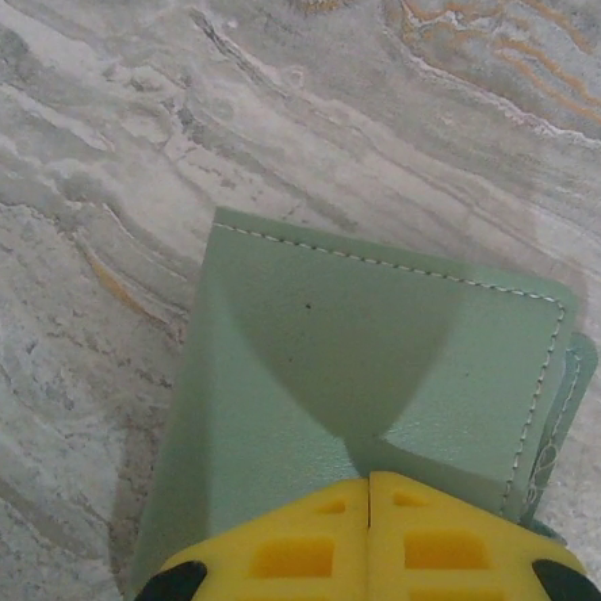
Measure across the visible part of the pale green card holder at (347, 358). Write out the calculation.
Physical size ≈ 7.8 cm
Edges: (173, 399), (546, 481)
Apparent size = √((546 - 173)² + (481 - 399)²) = 382 px
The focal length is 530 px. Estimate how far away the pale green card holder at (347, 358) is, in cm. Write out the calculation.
Depth = focal length × physical size / apparent size = 530 × 7.8 / 382 = 10.8 cm
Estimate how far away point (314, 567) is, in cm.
7.3
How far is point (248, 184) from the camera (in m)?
0.112
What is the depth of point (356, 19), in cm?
10.7
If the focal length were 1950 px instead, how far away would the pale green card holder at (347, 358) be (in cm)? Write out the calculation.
Depth = focal length × physical size / apparent size = 1950 × 7.8 / 382 = 39.8 cm
